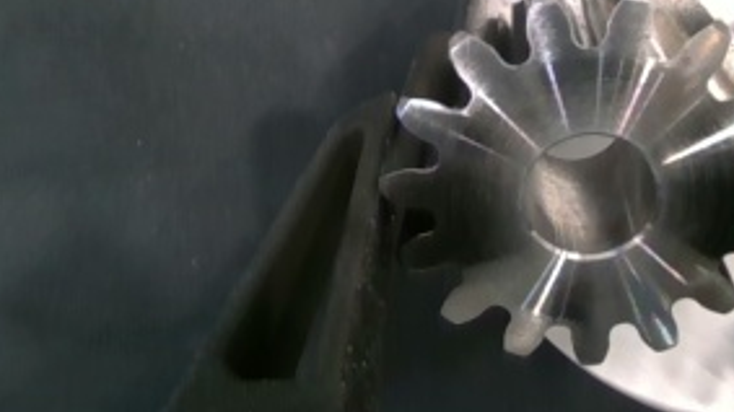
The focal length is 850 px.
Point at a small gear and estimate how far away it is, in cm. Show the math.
Pixel: (613, 146)
Endpoints: (497, 307), (702, 8)
Size in the image = sqrt((702 - 497)^2 + (307 - 8)^2) = 363 px
True size ≈ 4.5 cm
Distance = focal length * true size / size in the image = 850 * 4.5 / 363 = 10.5 cm
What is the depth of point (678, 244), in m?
0.10
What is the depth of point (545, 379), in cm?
18.7
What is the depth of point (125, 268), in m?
0.18
